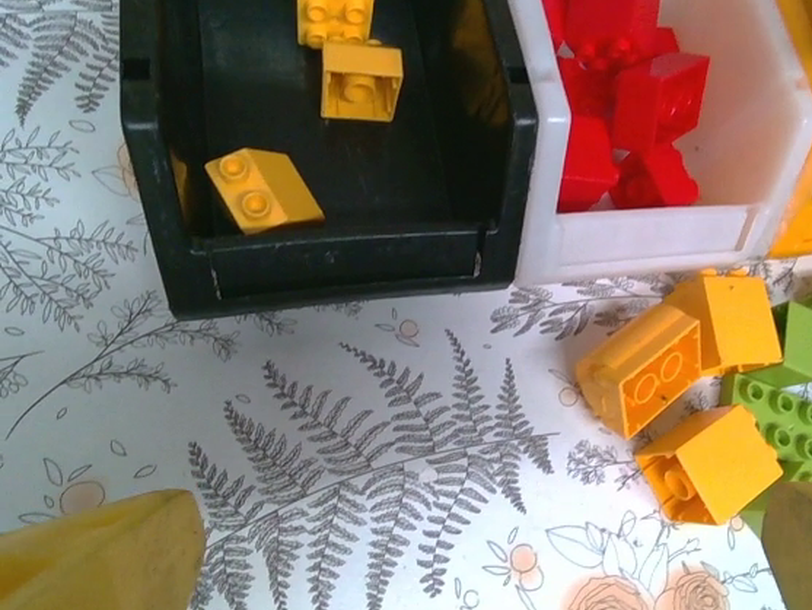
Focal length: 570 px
Operator: Would the gripper, opening to 9 cm, be too small for the orange lego at column 715, row 463?
a. No
b. Yes
Robot: a.
Operator: In this photo, which way must the red plastic toy brick at column 659, row 92 travel vertically to reach the orange lego at column 715, row 463: up or down?
a. down
b. up
Robot: a.
Operator: Please state how far the orange lego at column 715, row 463 has to travel left/right, up/down and forward/back, in directions relative to the camera, to get to the red lego at column 614, row 5.
a. 3.1 cm left, 19.1 cm up and 3.0 cm forward
b. 3.1 cm left, 19.1 cm down and 3.0 cm forward
c. 3.1 cm right, 19.1 cm up and 3.0 cm forward
d. 3.1 cm right, 19.1 cm down and 3.0 cm forward
Robot: a.
